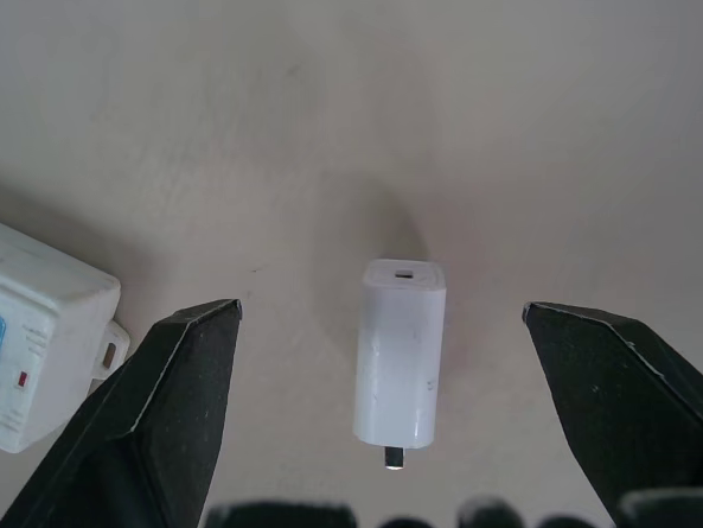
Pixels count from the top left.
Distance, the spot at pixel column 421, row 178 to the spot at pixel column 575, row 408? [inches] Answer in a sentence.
distance from the spot at pixel column 421, row 178 to the spot at pixel column 575, row 408 is roughly 3.3 inches
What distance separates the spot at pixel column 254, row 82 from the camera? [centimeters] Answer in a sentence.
The camera sees the spot at pixel column 254, row 82 at a depth of 14.7 centimeters.
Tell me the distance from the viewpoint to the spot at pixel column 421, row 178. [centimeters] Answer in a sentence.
The spot at pixel column 421, row 178 lies at roughly 14.7 centimeters from the camera.
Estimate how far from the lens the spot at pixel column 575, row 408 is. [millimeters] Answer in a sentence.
The estimated depth of the spot at pixel column 575, row 408 from the camera is 84 millimeters.
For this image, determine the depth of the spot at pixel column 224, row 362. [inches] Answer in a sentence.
The range from the camera to the spot at pixel column 224, row 362 is 3.6 inches.
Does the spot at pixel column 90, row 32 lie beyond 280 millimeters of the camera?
nope
